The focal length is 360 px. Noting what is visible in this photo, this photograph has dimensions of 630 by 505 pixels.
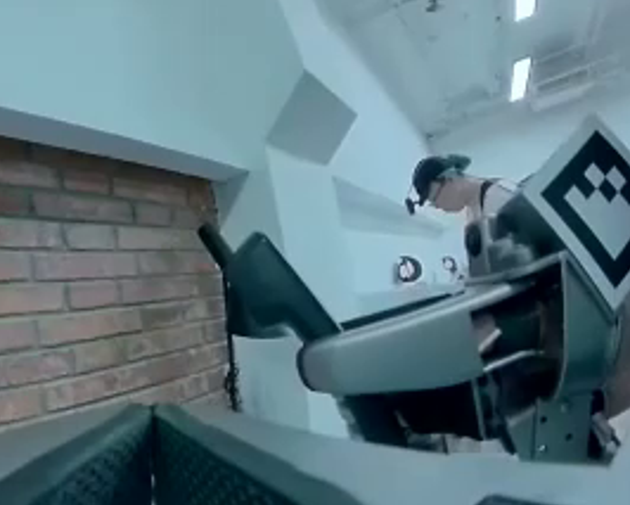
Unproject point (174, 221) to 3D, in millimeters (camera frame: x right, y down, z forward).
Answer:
(-329, -73, 813)

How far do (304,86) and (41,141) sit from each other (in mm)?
648

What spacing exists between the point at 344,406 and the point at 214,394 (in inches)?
30.31

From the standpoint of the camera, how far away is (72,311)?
20.97 inches

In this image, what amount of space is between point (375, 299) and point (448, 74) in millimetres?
3572

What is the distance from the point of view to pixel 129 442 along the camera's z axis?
8.3 centimetres

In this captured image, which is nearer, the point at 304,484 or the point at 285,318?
the point at 304,484

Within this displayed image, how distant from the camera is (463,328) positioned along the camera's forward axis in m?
0.160

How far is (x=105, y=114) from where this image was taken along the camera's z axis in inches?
20.30

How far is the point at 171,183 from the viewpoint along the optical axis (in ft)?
2.717

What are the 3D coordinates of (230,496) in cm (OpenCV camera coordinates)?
(-1.5, 5.7, 7.6)

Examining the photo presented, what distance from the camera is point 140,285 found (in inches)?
27.13

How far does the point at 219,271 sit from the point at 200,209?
17.3 centimetres

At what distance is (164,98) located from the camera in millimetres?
667

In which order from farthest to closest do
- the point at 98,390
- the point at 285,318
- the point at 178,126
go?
1. the point at 178,126
2. the point at 98,390
3. the point at 285,318

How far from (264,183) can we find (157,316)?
424mm

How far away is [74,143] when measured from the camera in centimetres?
50.8

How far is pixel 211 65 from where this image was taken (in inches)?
33.97

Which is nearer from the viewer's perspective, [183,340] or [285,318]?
[285,318]

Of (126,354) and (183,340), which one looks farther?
(183,340)

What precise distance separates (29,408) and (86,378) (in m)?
0.121

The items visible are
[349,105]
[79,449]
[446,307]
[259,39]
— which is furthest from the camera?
[349,105]

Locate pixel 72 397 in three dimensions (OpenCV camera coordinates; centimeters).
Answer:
(-39.6, 27.1, 50.5)
